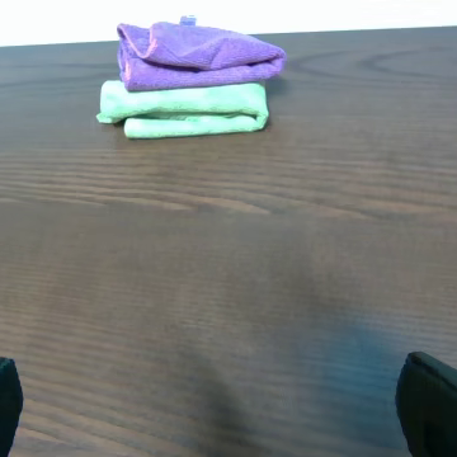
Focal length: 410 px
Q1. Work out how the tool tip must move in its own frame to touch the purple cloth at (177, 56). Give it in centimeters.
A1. left: 2.2, up: 4.9, forward: 32.7

